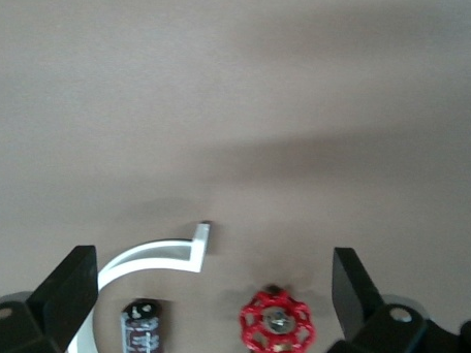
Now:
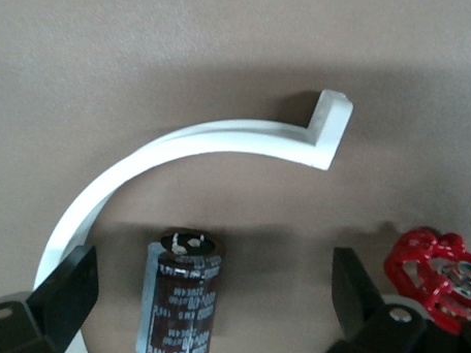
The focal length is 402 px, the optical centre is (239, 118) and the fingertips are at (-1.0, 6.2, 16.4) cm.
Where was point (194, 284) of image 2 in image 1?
[144, 333]
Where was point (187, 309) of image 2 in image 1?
[142, 346]
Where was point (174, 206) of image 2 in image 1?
[136, 288]
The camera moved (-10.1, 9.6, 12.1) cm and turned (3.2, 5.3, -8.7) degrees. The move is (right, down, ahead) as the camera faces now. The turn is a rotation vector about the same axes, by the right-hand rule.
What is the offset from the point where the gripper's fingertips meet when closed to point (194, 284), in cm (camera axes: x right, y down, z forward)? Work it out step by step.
Match in image 1: (144, 333)
Lens distortion: small
Corrected for the turn = (144, 333) rotated by (-3.2, -5.3, 8.7) degrees = (64, 349)
Disparity in x = 64 − 194 = -130 px
Pixels from centre = 64 − 239 = -175 px
Depth = (focal length × move right − pixels from centre × move ahead) / disparity = (402 × (-10.1) − (-175) × 12.1) / (-130) = (-4060.2 − (-2117.5)) / (-130) = -1942.7 / (-130) = 14.9 cm
Right of the camera = (x − centre x) × depth / focal length = (194 − 239) × 14.9 / 402 = -1.7 cm
Down from the camera = (y − centre y) × depth / focal length = (284 − 118) × 14.9 / 402 = 6.2 cm
From the fingertips = (right, down, depth) − fingertips = (-1.7, 6.2, 14.9) − (-1.0, 6.2, 16.4) = (-0.7, 0.0, -1.5) cm
Would the fingertips close on that exact spot? yes
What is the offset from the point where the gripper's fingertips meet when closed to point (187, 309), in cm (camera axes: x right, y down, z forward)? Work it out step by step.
Match in image 1: (142, 346)
Lens distortion: small
Corrected for the turn = (142, 346) rotated by (-3.2, -5.3, 8.7) degrees = (60, 363)
Disparity in x = 60 − 187 = -127 px
Pixels from centre = 60 − 239 = -179 px
Depth = (focal length × move right − pixels from centre × move ahead) / disparity = (402 × (-10.1) − (-179) × 12.1) / (-127) = (-4060.2 − (-2165.9)) / (-127) = -1894.3 / (-127) = 14.9 cm
Right of the camera = (x − centre x) × depth / focal length = (187 − 239) × 14.9 / 402 = -1.9 cm
Down from the camera = (y − centre y) × depth / focal length = (309 − 118) × 14.9 / 402 = 7.1 cm
From the fingertips = (right, down, depth) − fingertips = (-1.9, 7.1, 14.9) − (-1.0, 6.2, 16.4) = (-0.9, 0.9, -1.5) cm
Would the fingertips close on that exact spot? yes
